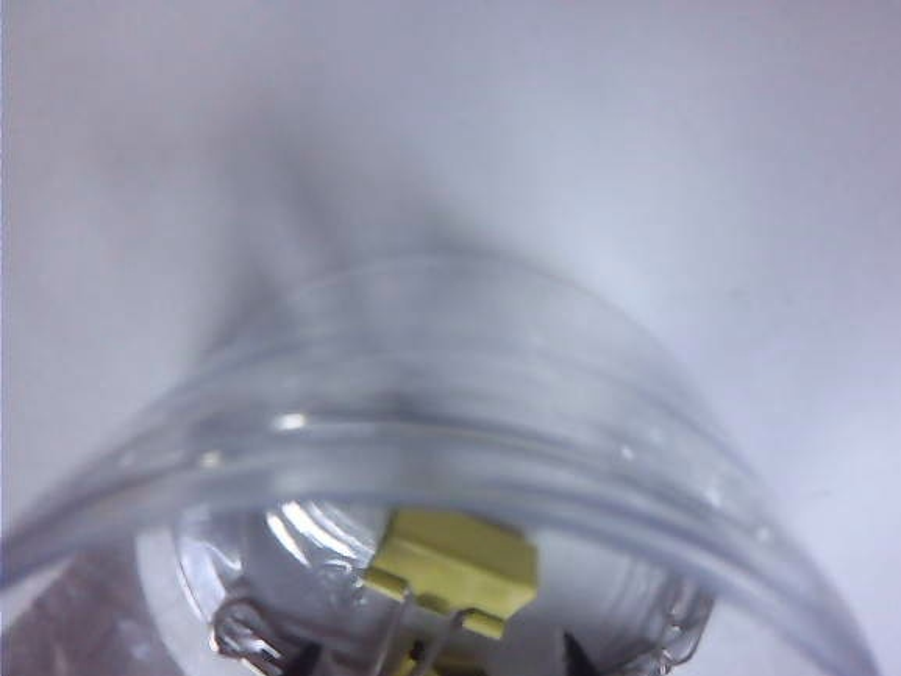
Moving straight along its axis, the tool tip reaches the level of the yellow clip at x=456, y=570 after 1.8 cm.
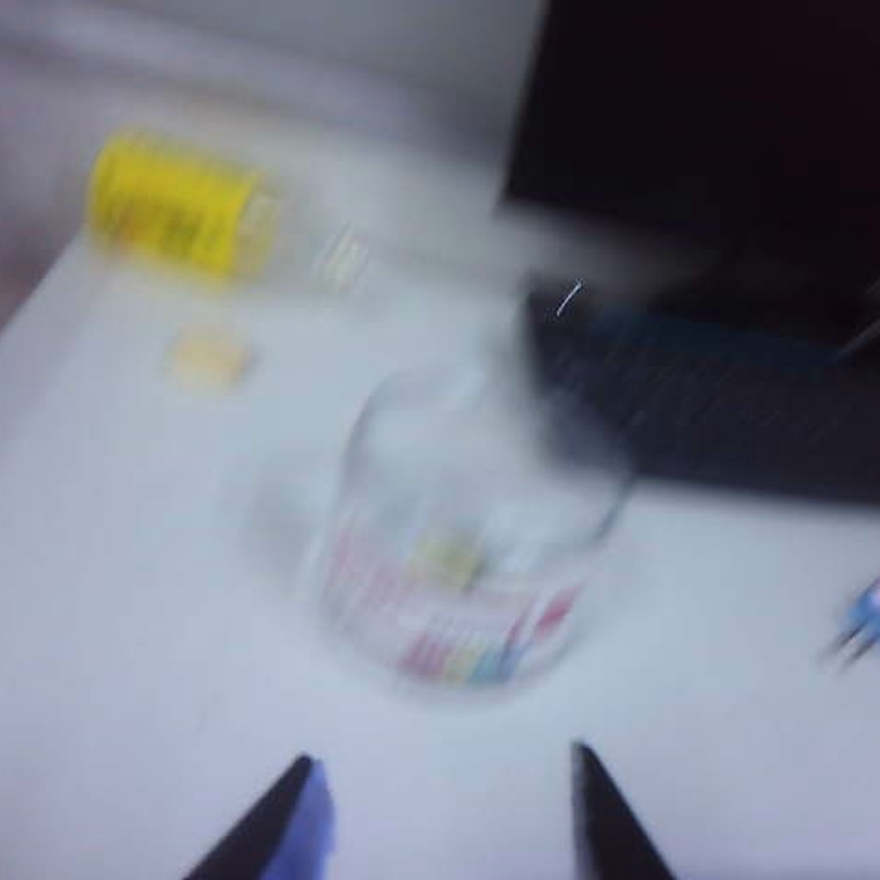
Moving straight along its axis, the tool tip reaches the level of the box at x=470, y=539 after 13.7 cm.
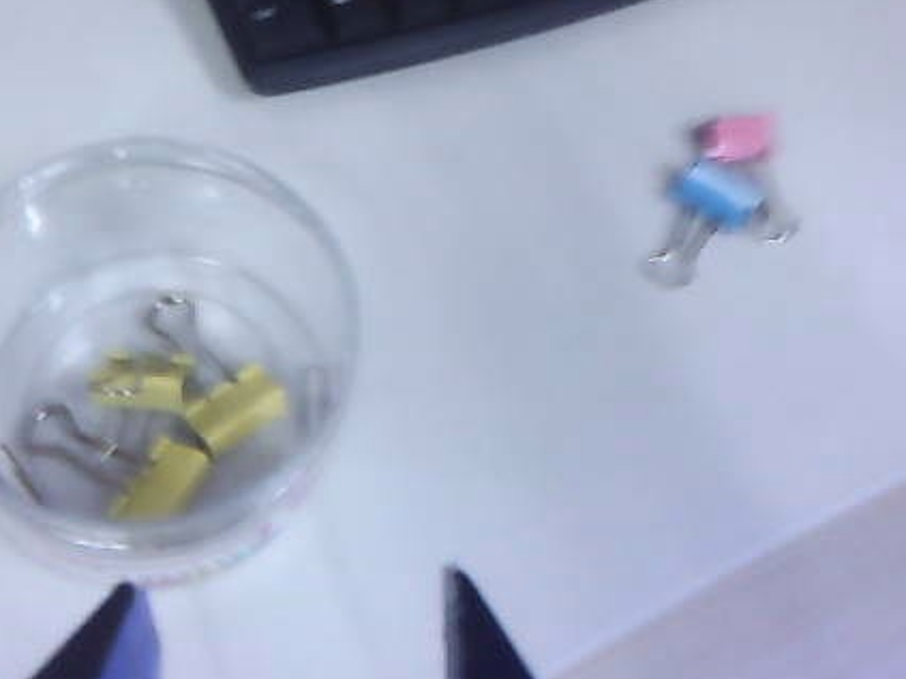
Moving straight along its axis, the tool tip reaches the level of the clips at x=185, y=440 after 14.3 cm.
